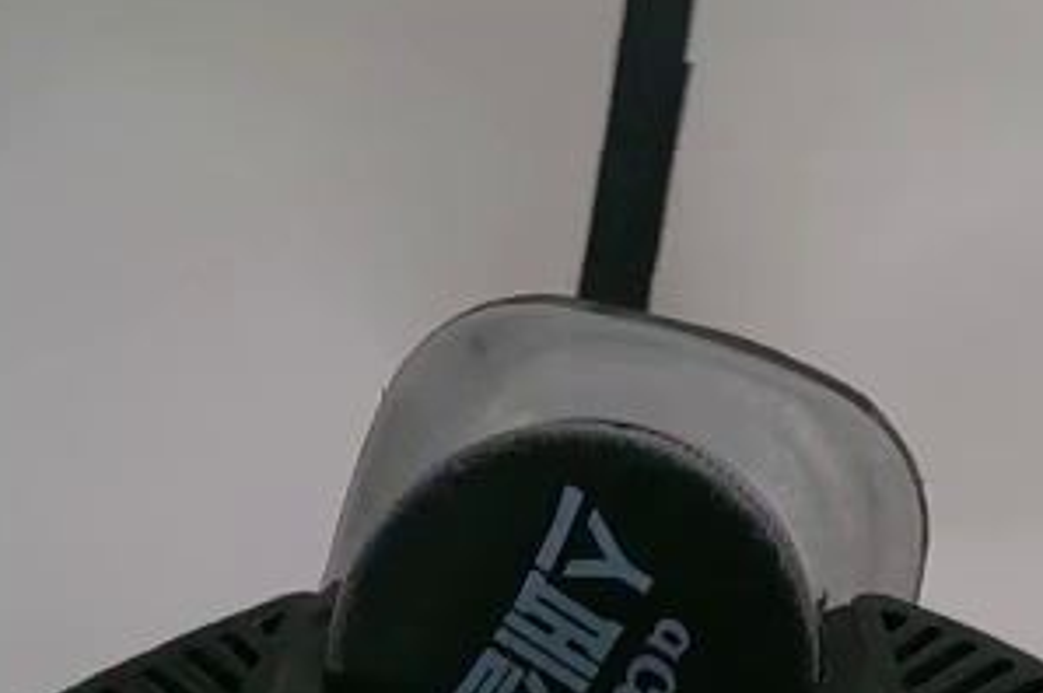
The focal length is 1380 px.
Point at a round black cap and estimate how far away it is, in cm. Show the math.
Position in the image: (568, 649)
Edges: (330, 666), (813, 666)
Size in pixels = 813 − 330 = 483 px
True size ≈ 3.8 cm
Distance = focal length × true size / size in pixels = 1380 × 3.8 / 483 = 10.9 cm
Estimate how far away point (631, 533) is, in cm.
10.5
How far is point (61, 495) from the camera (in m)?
0.343
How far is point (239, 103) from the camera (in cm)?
35.3
